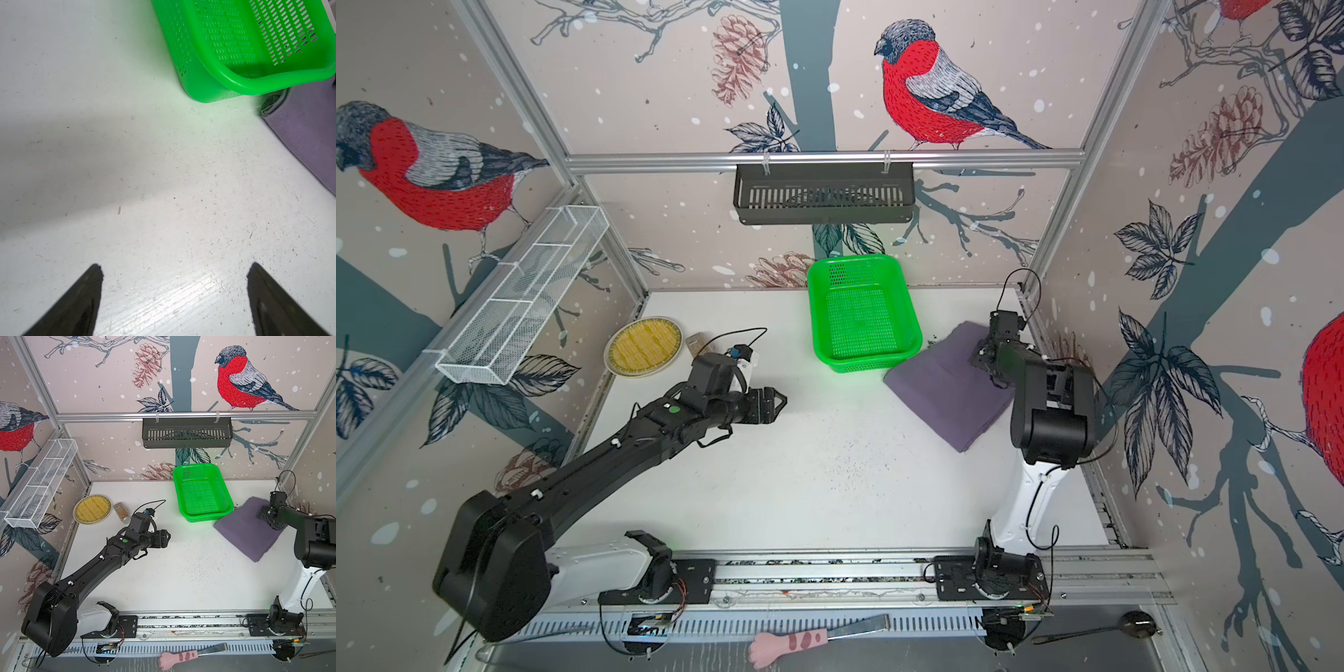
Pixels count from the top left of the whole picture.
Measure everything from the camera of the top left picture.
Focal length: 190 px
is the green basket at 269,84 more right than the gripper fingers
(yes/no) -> yes
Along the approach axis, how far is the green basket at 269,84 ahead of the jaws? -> 15.4 centimeters.
